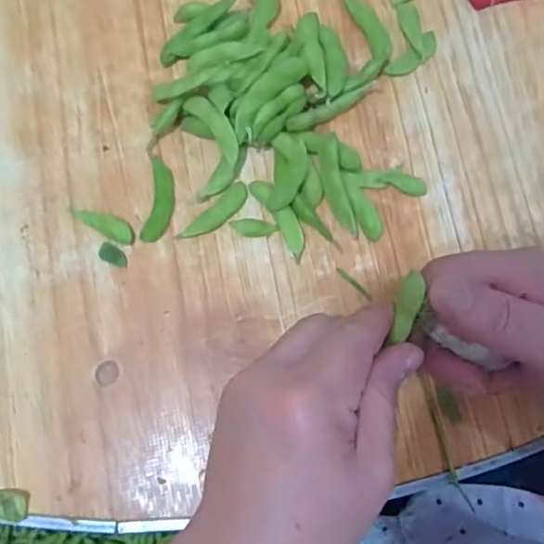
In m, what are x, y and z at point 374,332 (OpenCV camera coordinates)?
(0.039, 0.023, 0.215)

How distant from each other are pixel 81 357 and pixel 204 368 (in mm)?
67

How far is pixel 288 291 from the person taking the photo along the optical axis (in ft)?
1.017

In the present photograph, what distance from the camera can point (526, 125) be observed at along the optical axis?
327mm

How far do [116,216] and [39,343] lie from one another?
81mm

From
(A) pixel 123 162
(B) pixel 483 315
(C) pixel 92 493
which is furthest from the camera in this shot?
(A) pixel 123 162

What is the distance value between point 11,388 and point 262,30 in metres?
0.249

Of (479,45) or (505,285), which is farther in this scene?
(479,45)

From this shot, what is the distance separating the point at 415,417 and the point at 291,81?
0.194 metres

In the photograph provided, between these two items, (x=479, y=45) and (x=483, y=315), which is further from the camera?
(x=479, y=45)

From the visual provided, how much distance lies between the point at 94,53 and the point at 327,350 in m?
0.252

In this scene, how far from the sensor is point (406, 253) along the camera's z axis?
31.3 centimetres

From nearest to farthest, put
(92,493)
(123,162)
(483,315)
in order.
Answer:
(483,315) < (92,493) < (123,162)

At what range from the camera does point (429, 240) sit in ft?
1.032

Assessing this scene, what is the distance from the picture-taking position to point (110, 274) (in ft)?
1.031

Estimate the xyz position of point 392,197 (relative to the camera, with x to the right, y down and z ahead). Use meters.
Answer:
(0.068, -0.042, 0.319)

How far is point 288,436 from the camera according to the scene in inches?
7.10

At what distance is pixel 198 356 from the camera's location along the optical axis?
305mm

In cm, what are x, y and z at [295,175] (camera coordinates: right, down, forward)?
(1.3, -5.3, 31.1)

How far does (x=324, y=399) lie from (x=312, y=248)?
14.1 cm

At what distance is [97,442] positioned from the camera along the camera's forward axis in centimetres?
29.6

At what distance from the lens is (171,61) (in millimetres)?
340
